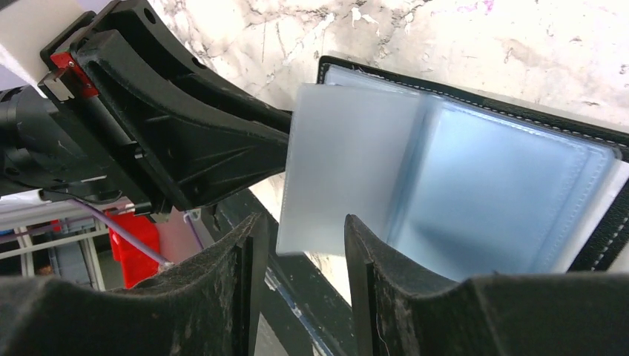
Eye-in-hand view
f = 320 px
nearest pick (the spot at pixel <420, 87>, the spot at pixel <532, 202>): spot at pixel <532, 202>
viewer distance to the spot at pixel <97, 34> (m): 0.135
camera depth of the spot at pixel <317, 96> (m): 0.148
